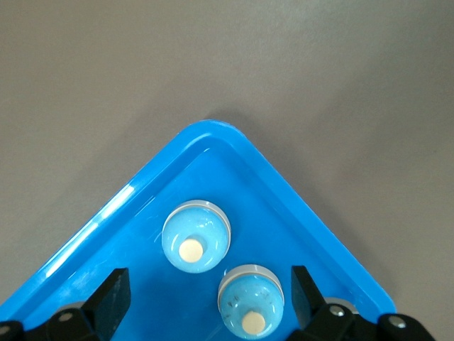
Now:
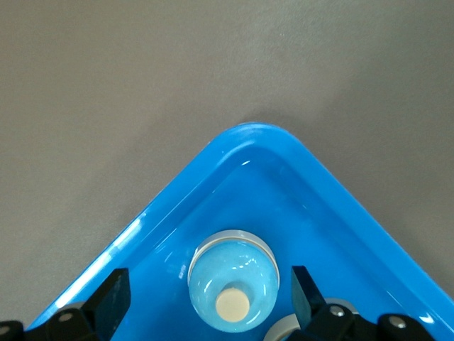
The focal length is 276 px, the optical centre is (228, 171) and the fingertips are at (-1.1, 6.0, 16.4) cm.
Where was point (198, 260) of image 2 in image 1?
[169, 220]
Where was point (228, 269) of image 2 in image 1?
[191, 226]
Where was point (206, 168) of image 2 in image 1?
[176, 152]
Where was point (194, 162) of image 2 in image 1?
[166, 147]
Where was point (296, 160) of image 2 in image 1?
[241, 149]
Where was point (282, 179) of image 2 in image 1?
[234, 164]
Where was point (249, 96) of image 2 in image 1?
[212, 98]
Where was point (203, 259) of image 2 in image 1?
[174, 219]
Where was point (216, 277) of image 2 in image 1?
[181, 231]
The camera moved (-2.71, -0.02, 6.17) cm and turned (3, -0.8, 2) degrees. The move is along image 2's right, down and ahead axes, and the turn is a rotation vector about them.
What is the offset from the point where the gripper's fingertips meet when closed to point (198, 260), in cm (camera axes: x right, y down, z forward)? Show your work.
In image 1: (169, 220)
Lens distortion: small
With the camera's turn undone = (169, 220) rotated by (-3, 0.8, -2) degrees = (174, 237)
Disparity in x = 174 - 198 = -24 px
Pixels from centre = 174 - 228 = -54 px
Depth = (focal length * move right - pixels from centre * move ahead) / disparity = (276 * (-2.71) - (-54) * 6.17) / (-24) = (-747.96 - (-333.18)) / (-24) = -414.78 / (-24) = 17.3 cm
Right of the camera = (x - centre x) * depth / focal length = (198 - 228) * 17.3 / 276 = -1.9 cm
Down from the camera = (y - centre y) * depth / focal length = (260 - 171) * 17.3 / 276 = 5.6 cm
Offset = (right, down, depth) - fingertips = (-1.9, 5.6, 17.3) - (-1.1, 6.0, 16.4) = (-0.8, -0.4, 0.9) cm
Is that point where the fingertips would close? maybe
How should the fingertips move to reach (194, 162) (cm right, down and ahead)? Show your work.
In image 1: (166, 147)
Lens distortion: small
With the camera's turn undone = (166, 147) rotated by (-3, 0.8, -2) degrees = (170, 164)
Disparity in x = 170 - 194 = -24 px
Pixels from centre = 170 - 228 = -58 px
Depth = (focal length * move right - pixels from centre * move ahead) / disparity = (276 * (-2.71) - (-58) * 6.17) / (-24) = (-747.96 - (-357.86)) / (-24) = -390.1 / (-24) = 16.3 cm
Right of the camera = (x - centre x) * depth / focal length = (194 - 228) * 16.3 / 276 = -2.0 cm
Down from the camera = (y - centre y) * depth / focal length = (162 - 171) * 16.3 / 276 = -0.5 cm
Offset = (right, down, depth) - fingertips = (-2.0, -0.5, 16.3) - (-1.1, 6.0, 16.4) = (-0.9, -6.5, -0.1) cm
Is that point where the fingertips would close? no
